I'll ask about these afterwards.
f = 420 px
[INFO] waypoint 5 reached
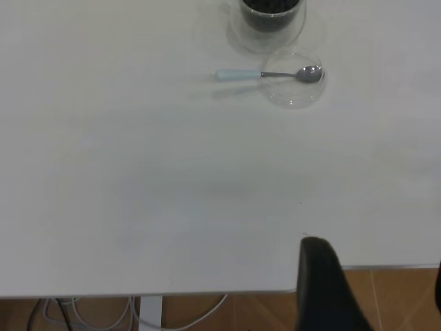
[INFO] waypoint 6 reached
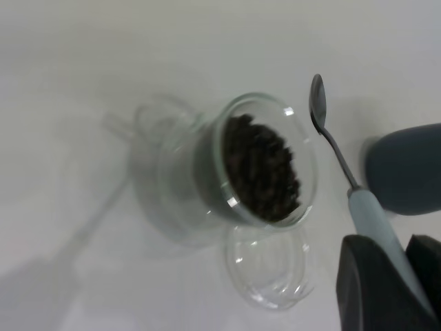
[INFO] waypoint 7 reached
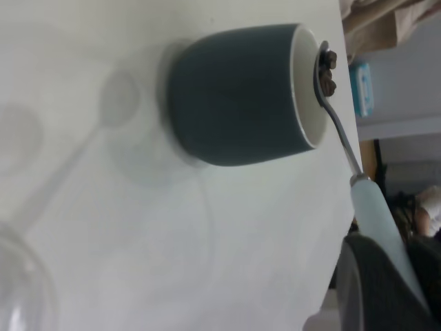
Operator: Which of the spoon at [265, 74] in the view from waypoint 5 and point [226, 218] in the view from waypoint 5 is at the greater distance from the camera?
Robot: The spoon at [265, 74] in the view from waypoint 5.
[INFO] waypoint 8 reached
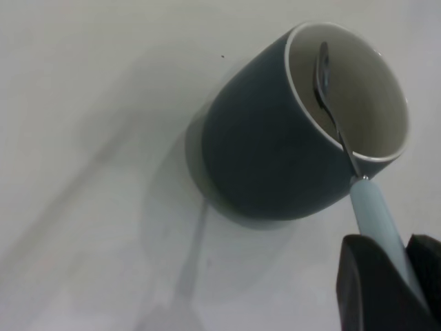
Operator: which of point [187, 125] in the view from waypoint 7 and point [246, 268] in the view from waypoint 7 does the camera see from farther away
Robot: Point [246, 268] in the view from waypoint 7.
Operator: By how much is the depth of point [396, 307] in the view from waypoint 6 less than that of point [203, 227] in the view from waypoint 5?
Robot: 39.4 cm.
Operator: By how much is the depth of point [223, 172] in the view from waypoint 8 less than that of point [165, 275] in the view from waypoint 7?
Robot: 4.7 cm.
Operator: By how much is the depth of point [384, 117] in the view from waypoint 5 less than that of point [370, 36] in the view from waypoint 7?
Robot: 47.9 cm.
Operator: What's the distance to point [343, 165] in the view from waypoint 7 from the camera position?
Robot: 71.8 cm.
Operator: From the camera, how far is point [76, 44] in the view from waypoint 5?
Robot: 59.1 cm.
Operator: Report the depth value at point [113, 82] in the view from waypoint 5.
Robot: 56.5 cm.
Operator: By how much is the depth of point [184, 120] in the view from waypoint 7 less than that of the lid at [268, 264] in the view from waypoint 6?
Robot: 8.3 cm.
